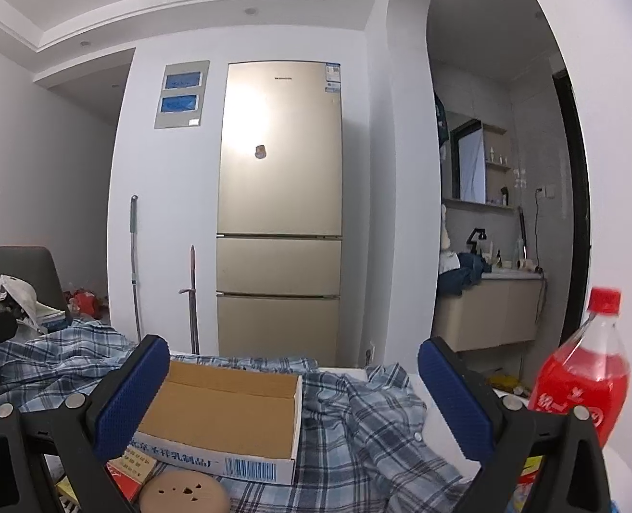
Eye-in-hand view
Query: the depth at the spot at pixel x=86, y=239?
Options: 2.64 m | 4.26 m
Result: 2.64 m
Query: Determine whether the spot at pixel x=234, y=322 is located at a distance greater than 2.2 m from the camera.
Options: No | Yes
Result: No
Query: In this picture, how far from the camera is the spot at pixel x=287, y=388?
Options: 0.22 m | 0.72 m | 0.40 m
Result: 0.40 m
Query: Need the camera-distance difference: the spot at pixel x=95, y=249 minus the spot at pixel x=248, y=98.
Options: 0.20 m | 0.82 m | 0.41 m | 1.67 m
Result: 1.67 m
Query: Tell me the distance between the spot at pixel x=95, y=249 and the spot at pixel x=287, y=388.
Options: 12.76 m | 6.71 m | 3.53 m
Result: 3.53 m
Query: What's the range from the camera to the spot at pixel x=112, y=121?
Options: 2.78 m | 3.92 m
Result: 2.78 m
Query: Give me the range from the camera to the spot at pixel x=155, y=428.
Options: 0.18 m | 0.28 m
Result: 0.28 m
